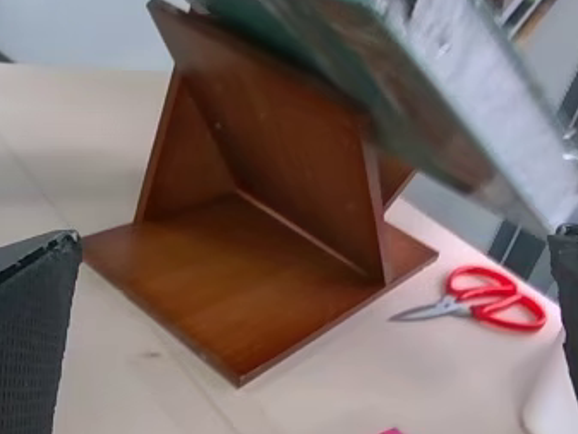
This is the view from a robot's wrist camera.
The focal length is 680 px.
> Looking at this photo, is the book at 373,26 or the surface at 35,402 farther from where the picture was taken?
A) the book at 373,26
B) the surface at 35,402
A)
> Depth reading at the surface at 398,38?
A) 146 mm
B) 237 mm
B)
> Check: the surface at 450,122 nearer than 120 mm to camera?
A) Yes
B) No
B)
> What's the range from the camera to the surface at 299,419?
A) 832 mm
B) 399 mm
C) 192 mm
D) 92 mm
B)
> Which is at less depth: the surface at 12,198 or the surface at 201,337?
A) the surface at 201,337
B) the surface at 12,198
A)
